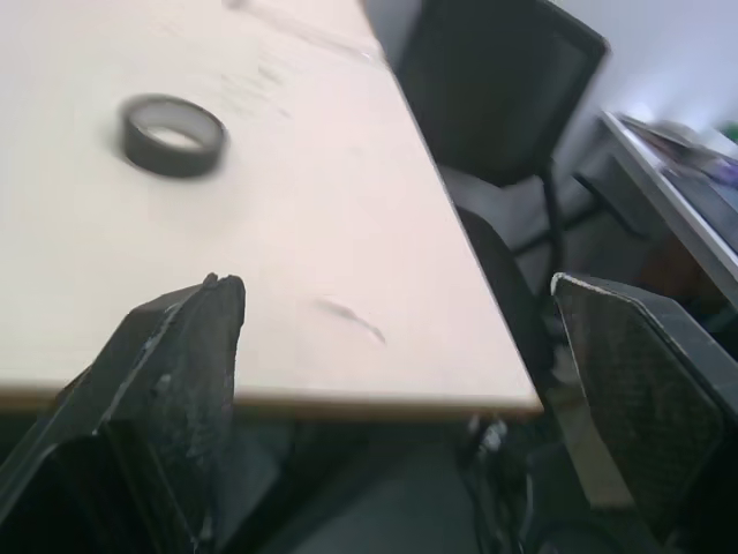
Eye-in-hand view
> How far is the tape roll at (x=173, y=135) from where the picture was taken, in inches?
9.9 inches
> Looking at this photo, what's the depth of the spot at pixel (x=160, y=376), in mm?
62 millimetres
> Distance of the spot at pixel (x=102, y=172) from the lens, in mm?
226 millimetres
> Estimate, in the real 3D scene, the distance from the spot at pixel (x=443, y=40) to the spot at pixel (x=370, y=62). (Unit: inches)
16.3 inches
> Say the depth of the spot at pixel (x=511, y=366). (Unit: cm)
26.7 centimetres
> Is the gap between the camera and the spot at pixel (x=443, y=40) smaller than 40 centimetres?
Nope
